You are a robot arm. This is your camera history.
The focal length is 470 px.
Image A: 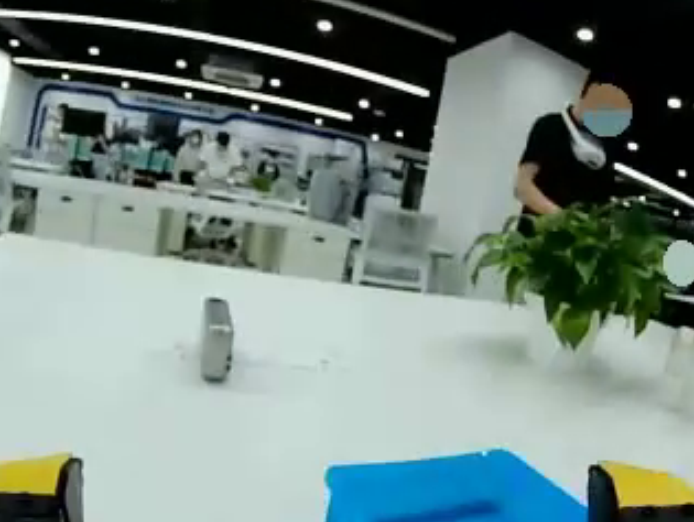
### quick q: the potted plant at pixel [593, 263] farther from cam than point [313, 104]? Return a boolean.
False

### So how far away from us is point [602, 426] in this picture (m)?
0.54 m.

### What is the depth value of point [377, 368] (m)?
0.65 m.

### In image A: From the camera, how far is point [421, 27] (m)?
3.64 m.

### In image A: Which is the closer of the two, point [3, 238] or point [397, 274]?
Point [3, 238].

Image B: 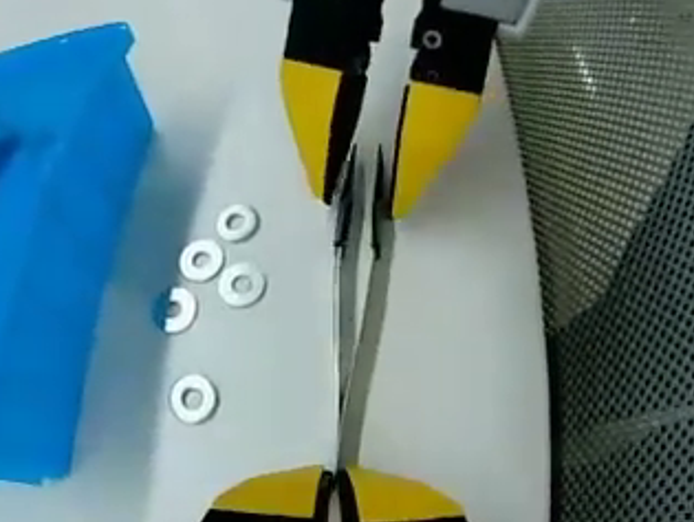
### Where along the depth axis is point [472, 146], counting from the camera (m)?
0.18 m.

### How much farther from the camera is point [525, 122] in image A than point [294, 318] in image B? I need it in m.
2.89 m.

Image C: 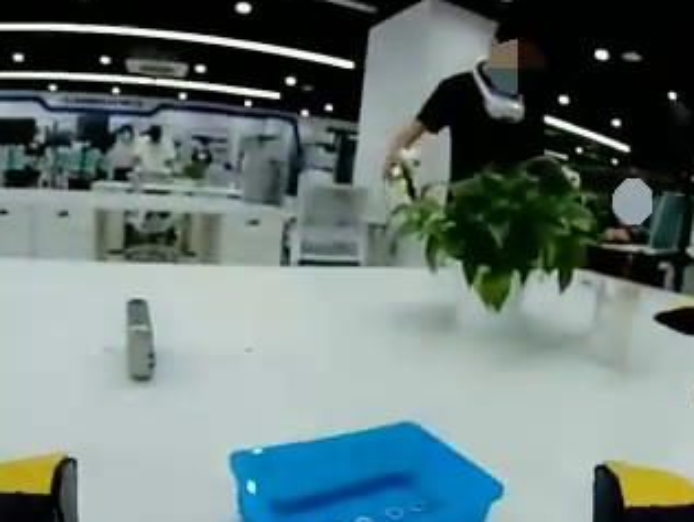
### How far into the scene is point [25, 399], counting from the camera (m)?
0.39 m.

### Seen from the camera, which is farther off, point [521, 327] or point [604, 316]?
Point [521, 327].

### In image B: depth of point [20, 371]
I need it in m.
0.10 m.

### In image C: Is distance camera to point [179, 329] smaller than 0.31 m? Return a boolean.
False

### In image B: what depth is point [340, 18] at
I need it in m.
0.12 m.

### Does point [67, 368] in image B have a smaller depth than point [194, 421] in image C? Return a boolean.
True

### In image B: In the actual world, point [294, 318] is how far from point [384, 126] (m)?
0.09 m.

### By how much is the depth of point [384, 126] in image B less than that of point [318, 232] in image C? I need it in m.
2.87 m.

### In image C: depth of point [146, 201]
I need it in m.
2.84 m.

